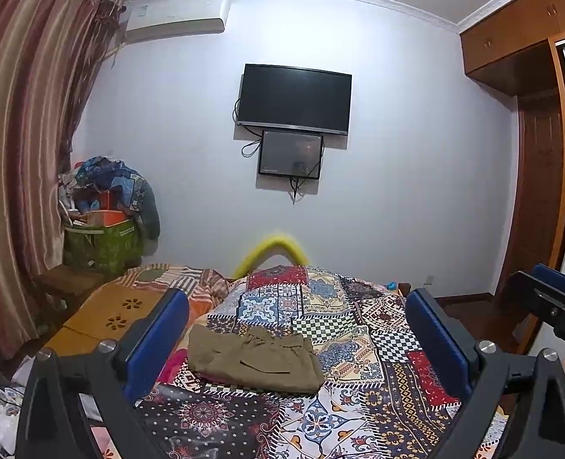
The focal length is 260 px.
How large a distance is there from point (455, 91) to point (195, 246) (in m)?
2.371

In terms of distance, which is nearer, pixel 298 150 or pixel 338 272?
pixel 298 150

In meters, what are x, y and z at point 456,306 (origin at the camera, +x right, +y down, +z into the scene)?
(1.518, 0.707, 1.875)

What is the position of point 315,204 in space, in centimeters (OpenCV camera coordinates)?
(22.5, -16.6, 175.3)

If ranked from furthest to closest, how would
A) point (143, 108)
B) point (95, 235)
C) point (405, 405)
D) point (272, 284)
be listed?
point (143, 108), point (95, 235), point (272, 284), point (405, 405)

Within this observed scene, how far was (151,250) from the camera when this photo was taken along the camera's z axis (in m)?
1.791

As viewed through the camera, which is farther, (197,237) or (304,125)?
(197,237)

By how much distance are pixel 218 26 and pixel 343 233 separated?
1.762 m

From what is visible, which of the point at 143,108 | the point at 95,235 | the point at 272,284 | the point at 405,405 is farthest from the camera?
the point at 143,108

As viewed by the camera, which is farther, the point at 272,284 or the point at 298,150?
the point at 298,150

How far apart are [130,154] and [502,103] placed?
3.219m

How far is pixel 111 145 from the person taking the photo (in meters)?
1.613

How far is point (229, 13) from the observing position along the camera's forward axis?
142.5cm

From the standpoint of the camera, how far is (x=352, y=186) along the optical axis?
1731 millimetres

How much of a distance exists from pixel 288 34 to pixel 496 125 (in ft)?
6.359

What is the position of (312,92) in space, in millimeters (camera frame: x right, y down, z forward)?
(190, -887, 1526)

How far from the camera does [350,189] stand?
5.688 ft

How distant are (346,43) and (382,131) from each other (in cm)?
70.9

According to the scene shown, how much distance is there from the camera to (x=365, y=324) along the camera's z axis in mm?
743

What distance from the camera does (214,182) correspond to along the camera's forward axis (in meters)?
1.706

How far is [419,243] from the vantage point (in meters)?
1.835

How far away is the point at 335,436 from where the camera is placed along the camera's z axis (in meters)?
0.341

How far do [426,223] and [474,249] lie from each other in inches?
24.83
